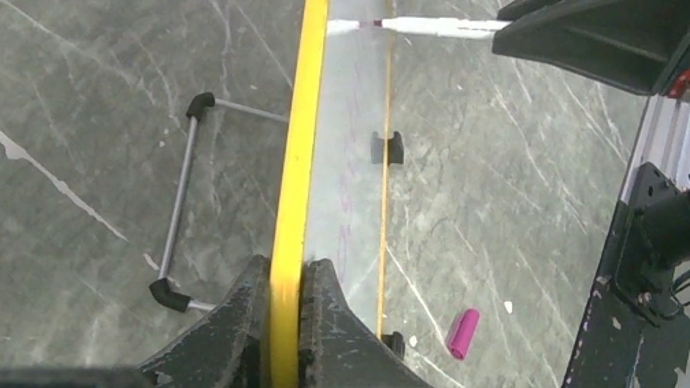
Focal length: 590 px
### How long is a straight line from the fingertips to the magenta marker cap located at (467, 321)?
0.339 meters.

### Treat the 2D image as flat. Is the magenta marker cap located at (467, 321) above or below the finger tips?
Below.

